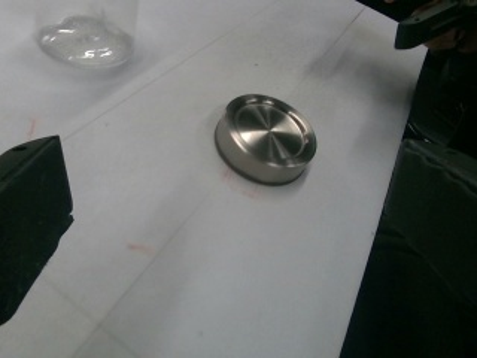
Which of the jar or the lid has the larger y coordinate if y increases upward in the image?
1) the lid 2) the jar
2) the jar
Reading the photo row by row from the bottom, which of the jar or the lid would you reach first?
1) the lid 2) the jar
1) the lid
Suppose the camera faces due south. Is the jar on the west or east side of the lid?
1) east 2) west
1) east
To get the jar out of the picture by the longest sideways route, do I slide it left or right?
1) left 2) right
2) right
